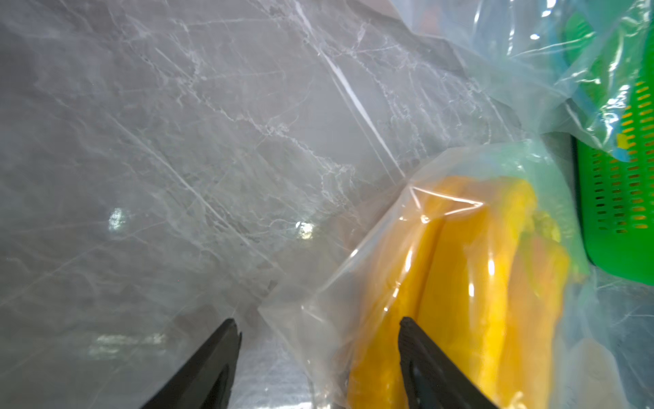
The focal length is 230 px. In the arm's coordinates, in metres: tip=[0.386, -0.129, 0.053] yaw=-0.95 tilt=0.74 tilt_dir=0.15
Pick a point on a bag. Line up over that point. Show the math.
Bag: at (300, 311)
Where the gripper would land: (295, 307)
Offset right in the image ≈ 0.004 m
Offset up in the image ≈ -0.003 m
Image right, in the arm's axes = (cos(yaw), sin(yaw)) = (cos(-0.95), sin(-0.95)) = (0.582, -0.813)
Image up, in the arm's axes = (-sin(yaw), cos(yaw)) = (0.813, 0.582)
Move = offset right × image right + offset up × image up = 0.004 × (0.582, -0.813) + (-0.003) × (0.813, 0.582) = (0.000, -0.005) m
New position = tip + move = (0.386, -0.129) + (0.000, -0.005) = (0.386, -0.134) m
Length of the move = √(0.000² + (-0.005)²) = 0.005 m
Lined up to begin with (within 0.02 m)? 0.005 < 0.02, so yes
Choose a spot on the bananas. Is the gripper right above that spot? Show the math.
Bananas: at (460, 283)
Where the gripper would land: (295, 307)
Offset right in the image ≈ 0.068 m
Offset up in the image ≈ 0.015 m
Image right, in the arm's axes = (cos(yaw), sin(yaw)) = (cos(-0.95), sin(-0.95)) = (0.582, -0.813)
Image up, in the arm's axes = (-sin(yaw), cos(yaw)) = (0.813, 0.582)
Move = offset right × image right + offset up × image up = 0.068 × (0.582, -0.813) + 0.015 × (0.813, 0.582) = (0.052, -0.047) m
New position = tip + move = (0.386, -0.129) + (0.052, -0.047) = (0.438, -0.176) m
Length of the move = √(0.052² + (-0.047)²) = 0.070 m
Lined up (within 0.02 m)? 0.070 ≥ 0.02, so no
